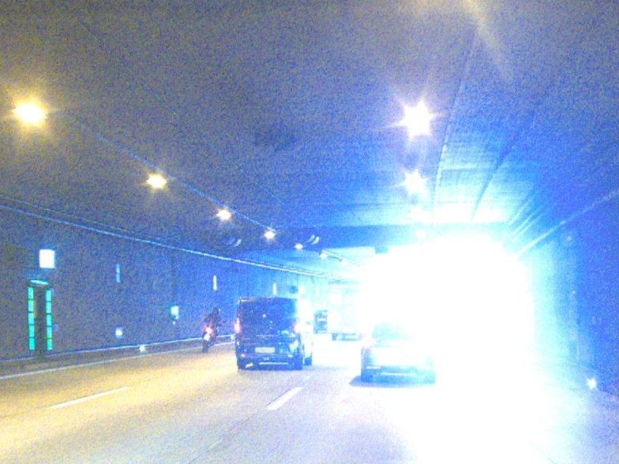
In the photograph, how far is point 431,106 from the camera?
23.1 m

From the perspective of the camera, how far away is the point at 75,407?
70.0 ft

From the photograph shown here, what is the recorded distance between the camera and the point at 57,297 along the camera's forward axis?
40860 mm

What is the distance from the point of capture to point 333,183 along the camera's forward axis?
36.3 metres

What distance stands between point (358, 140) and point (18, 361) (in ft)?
47.5

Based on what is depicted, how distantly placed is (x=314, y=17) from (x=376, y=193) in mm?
23856

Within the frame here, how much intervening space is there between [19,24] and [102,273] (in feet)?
104

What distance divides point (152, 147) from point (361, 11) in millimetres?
13272

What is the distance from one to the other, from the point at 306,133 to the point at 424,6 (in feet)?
37.0

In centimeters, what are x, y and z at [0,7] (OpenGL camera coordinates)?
(-359, 248, -1532)

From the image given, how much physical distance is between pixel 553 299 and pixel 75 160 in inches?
803

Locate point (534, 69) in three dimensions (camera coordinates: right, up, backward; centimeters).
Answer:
(352, 242, -1985)

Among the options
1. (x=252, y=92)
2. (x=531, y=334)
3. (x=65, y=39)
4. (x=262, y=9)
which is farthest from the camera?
(x=531, y=334)

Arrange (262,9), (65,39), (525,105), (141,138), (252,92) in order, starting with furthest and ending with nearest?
1. (141,138)
2. (525,105)
3. (252,92)
4. (65,39)
5. (262,9)

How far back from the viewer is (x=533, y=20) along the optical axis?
16.6 meters

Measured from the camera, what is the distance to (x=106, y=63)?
1881 centimetres

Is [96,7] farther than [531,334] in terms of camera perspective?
No

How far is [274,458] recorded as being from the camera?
1388 centimetres

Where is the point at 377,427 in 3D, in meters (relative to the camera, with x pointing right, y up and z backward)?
(0.94, -2.60, -17.67)

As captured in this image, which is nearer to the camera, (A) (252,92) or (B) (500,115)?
(A) (252,92)

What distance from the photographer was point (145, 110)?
902 inches

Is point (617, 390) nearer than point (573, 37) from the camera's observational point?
No

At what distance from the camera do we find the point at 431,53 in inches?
725
